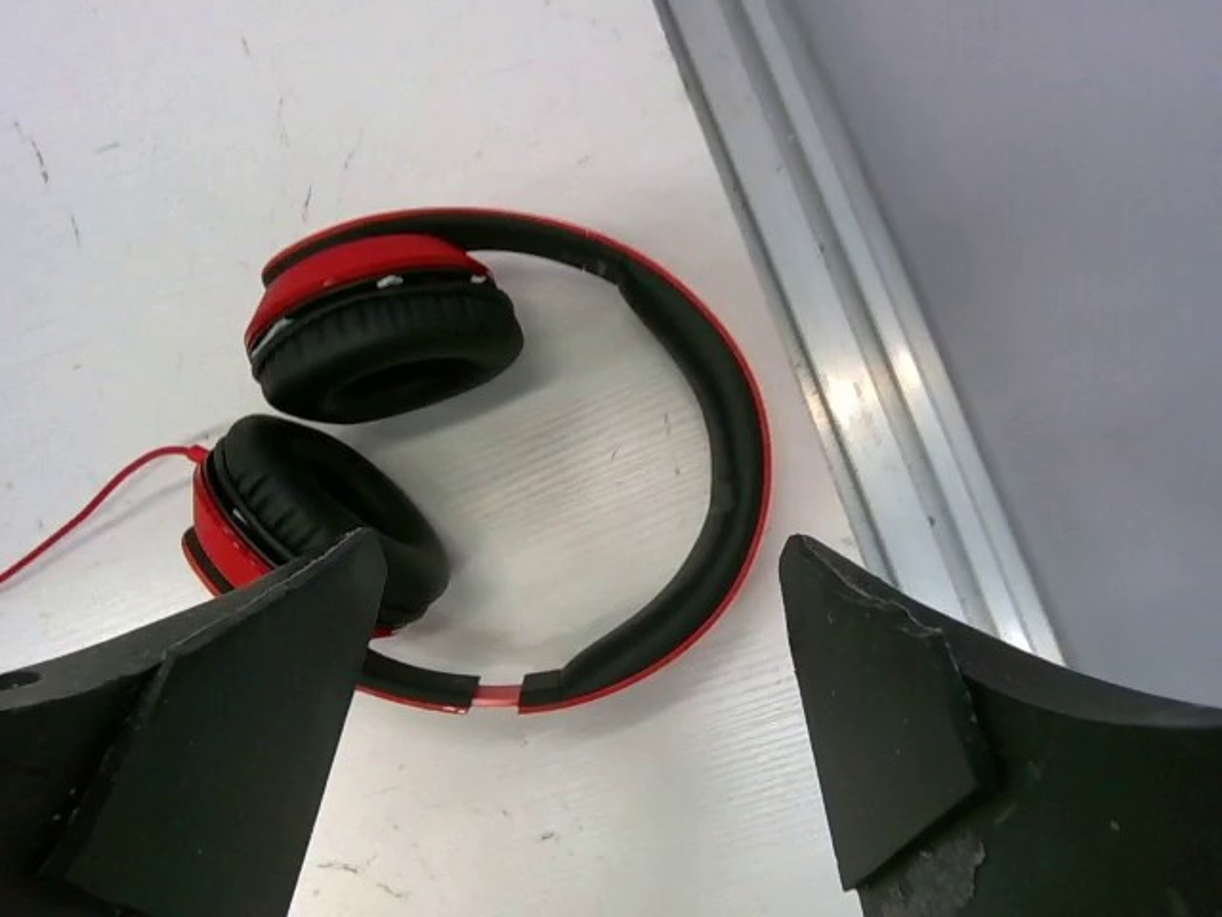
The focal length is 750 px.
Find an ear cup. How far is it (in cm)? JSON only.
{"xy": [298, 488], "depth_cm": 22.6}
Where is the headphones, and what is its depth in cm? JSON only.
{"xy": [379, 319], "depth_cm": 22.2}
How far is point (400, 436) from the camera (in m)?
0.303
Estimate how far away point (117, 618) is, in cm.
30.8
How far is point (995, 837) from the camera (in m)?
0.072
